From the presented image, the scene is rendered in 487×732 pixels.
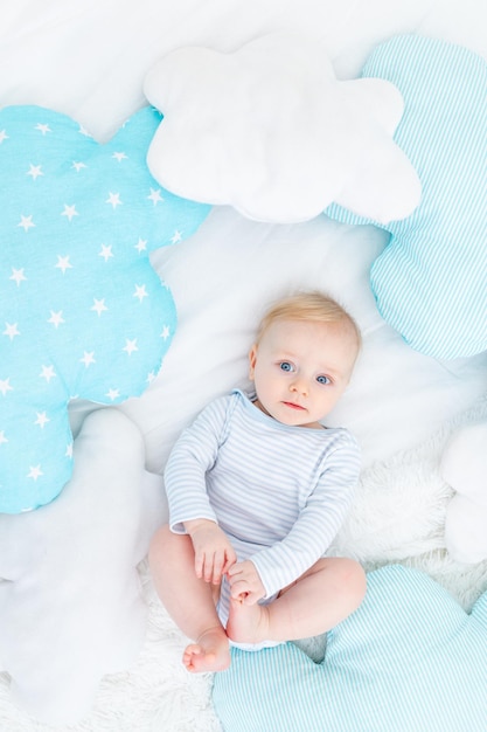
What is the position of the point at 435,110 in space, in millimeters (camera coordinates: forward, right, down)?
(1200, 292, -389)

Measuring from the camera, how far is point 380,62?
1221 millimetres

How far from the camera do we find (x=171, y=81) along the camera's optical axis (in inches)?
45.0

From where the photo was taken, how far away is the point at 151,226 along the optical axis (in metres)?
1.16

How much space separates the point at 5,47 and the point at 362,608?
3.41 feet

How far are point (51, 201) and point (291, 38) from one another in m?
0.43

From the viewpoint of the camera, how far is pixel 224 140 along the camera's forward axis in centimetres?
111

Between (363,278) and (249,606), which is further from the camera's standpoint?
(363,278)

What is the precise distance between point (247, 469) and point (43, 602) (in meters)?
0.38

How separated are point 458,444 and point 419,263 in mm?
317

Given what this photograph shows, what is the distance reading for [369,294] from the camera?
1365 millimetres

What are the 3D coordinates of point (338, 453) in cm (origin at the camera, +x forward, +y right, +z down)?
(128, 15, 14)

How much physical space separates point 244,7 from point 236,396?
614mm

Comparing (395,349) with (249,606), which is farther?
(395,349)

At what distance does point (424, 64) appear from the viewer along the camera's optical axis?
3.95 feet

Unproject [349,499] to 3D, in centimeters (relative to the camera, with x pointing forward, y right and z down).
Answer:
(128, 17, 22)

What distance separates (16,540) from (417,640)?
2.16ft

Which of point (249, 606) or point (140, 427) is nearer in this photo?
point (249, 606)

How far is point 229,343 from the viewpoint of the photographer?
134 centimetres

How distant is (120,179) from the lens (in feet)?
3.76

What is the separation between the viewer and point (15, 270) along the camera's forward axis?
1105 mm
